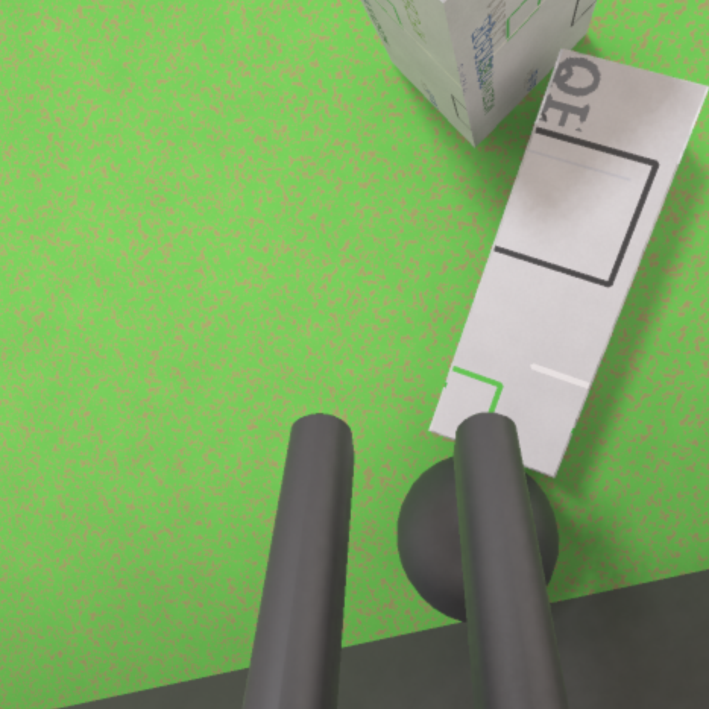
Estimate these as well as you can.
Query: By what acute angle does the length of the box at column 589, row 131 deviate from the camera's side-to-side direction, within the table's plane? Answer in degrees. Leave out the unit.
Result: 72
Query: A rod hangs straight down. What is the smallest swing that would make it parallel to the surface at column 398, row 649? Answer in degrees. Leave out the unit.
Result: 0
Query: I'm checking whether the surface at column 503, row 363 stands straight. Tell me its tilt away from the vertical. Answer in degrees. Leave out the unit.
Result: 90
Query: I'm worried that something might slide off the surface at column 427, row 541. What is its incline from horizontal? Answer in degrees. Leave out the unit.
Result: 36
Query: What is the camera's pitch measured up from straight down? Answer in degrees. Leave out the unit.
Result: 18
